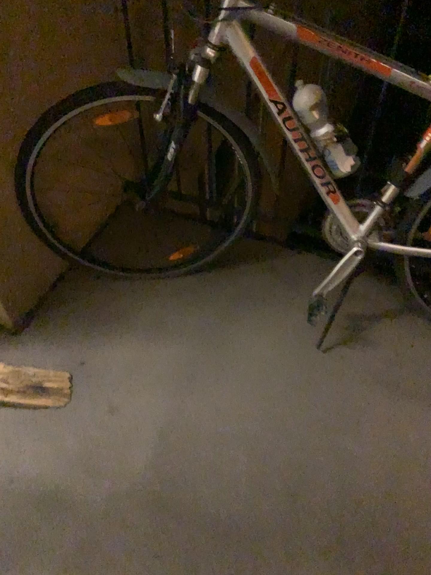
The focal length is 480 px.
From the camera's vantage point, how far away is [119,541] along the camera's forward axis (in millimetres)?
1085

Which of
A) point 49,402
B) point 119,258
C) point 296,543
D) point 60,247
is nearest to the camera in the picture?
point 296,543

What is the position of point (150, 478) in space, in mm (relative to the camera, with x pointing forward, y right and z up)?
(1175, -158, -485)

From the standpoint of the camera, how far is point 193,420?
1277mm

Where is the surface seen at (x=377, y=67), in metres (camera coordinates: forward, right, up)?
(1.02, 0.35, 0.46)

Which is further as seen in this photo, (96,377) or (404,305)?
(404,305)

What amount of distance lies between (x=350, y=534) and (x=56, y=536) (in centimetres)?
67

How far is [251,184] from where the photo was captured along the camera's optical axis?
4.48ft

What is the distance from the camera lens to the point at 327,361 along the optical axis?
1386 millimetres

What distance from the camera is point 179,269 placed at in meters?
1.63

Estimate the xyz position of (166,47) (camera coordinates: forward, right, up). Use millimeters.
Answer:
(1898, -193, 931)

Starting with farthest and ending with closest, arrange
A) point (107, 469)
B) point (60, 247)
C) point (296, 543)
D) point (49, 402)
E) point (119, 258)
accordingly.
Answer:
point (119, 258)
point (60, 247)
point (49, 402)
point (107, 469)
point (296, 543)

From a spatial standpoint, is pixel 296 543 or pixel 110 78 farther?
pixel 110 78

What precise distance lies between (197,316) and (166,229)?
43cm

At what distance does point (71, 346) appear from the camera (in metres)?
1.44

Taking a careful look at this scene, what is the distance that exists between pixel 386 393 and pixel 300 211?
72cm

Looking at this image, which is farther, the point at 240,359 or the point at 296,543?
the point at 240,359

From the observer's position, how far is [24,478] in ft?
3.88

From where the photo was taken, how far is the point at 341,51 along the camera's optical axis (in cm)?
106

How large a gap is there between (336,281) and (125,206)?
2.97 feet

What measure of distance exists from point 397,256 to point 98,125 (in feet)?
3.51

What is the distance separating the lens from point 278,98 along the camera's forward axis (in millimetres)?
1154

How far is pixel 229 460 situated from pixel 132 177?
114cm
